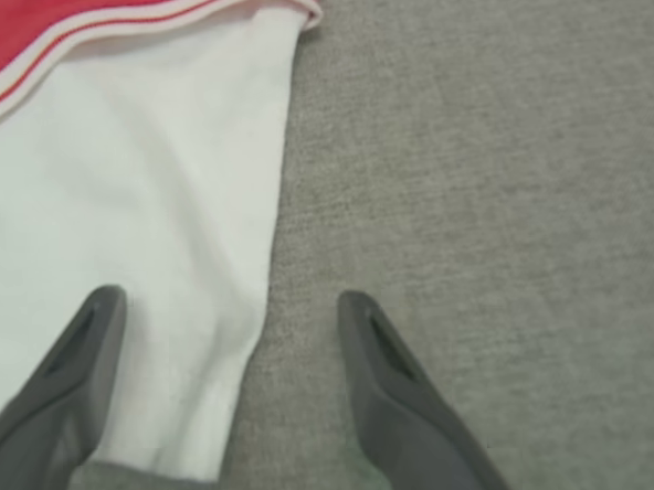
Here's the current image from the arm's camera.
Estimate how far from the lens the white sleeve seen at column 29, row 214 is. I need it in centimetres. 12.0 cm
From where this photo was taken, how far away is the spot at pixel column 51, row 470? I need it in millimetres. 66 mm
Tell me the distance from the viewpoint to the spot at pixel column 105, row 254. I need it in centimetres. 11.3 cm
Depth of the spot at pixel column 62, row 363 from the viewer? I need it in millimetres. 80 mm
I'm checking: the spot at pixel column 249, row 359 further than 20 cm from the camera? nope
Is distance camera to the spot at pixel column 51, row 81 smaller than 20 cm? yep
